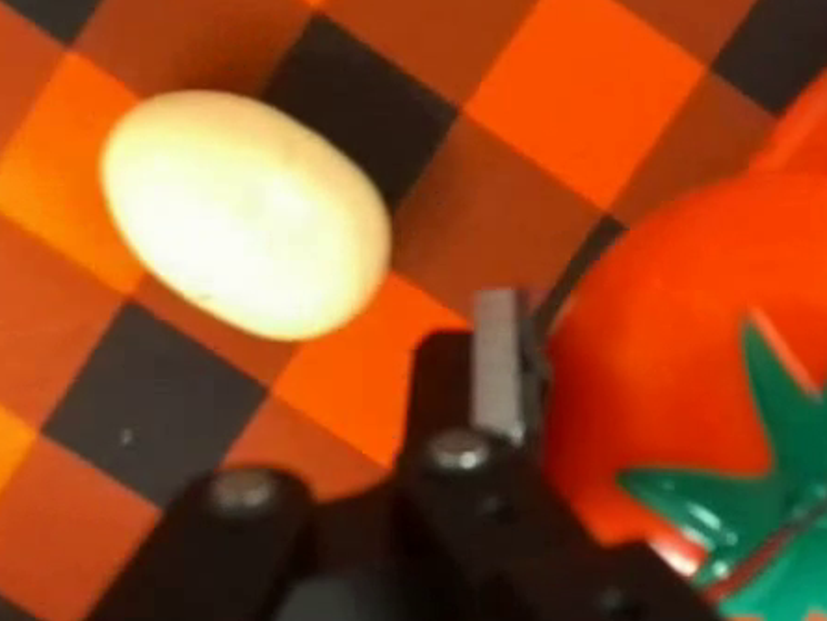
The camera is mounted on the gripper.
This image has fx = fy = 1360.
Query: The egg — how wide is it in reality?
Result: 43mm
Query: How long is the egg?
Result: 63mm
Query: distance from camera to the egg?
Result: 275mm
